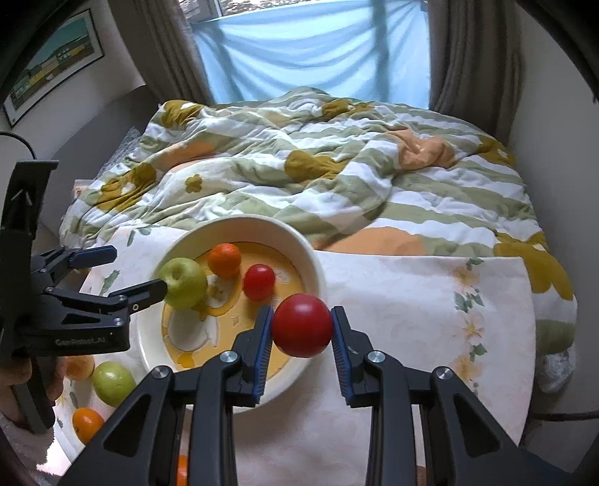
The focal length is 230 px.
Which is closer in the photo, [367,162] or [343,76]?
[367,162]

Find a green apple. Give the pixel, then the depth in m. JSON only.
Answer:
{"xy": [184, 282], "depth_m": 0.194}

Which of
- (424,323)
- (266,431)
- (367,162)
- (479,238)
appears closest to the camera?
(266,431)

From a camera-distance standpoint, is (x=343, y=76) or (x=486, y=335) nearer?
(x=486, y=335)

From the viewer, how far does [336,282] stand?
0.222 m

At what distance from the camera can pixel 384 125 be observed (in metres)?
0.665

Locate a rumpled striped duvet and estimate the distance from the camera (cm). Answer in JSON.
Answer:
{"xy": [299, 168], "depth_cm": 56.9}

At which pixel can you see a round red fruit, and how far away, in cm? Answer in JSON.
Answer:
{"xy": [302, 324], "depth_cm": 10.0}

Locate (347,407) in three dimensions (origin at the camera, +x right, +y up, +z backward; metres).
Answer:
(0.039, -0.123, -0.155)

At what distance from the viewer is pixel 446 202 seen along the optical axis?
489 mm

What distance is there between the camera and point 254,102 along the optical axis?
101.8cm

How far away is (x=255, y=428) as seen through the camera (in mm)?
153

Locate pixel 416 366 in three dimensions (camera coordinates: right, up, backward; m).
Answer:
(0.099, -0.094, -0.162)

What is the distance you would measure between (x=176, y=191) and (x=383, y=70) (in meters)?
1.163

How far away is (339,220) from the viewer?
442mm

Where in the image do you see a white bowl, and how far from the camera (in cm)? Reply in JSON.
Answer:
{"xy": [314, 261], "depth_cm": 19.6}

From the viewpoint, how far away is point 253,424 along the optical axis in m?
0.155

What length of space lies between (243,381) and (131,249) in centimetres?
35.4

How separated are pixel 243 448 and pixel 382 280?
0.207 m

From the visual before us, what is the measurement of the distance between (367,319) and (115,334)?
0.633ft

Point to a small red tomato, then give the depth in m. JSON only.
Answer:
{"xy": [258, 282], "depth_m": 0.202}

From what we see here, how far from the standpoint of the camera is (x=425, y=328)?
0.178 metres
